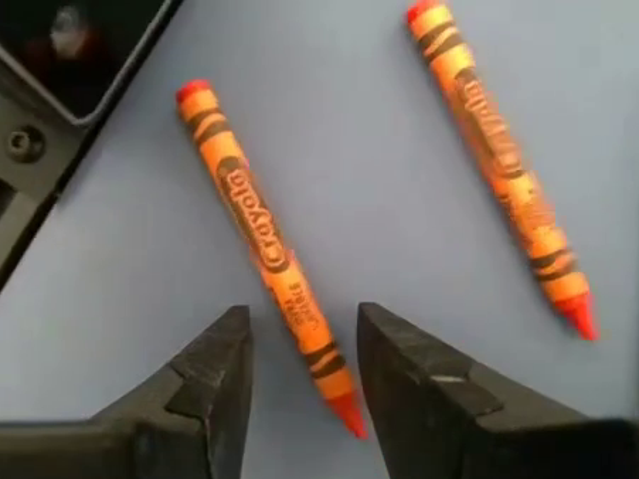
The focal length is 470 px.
- camera depth of the orange crayon at <275, 260>: 11 centimeters
- est. length of the orange crayon at <275, 260>: 9 centimeters
